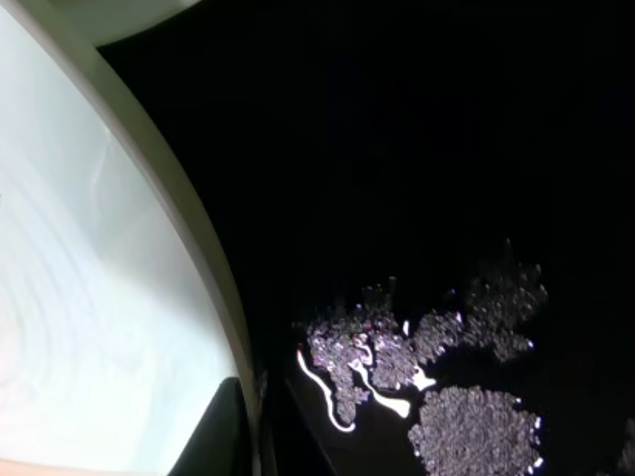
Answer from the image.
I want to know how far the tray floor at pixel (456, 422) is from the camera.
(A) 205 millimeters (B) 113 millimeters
B
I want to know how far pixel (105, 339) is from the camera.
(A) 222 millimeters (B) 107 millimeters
B
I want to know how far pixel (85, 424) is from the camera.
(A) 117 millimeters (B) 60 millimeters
A
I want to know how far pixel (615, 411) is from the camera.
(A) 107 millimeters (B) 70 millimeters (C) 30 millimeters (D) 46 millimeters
A
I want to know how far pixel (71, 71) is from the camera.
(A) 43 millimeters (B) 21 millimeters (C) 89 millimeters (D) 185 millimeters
C
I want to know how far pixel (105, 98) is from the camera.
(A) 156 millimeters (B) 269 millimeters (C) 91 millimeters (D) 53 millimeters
C
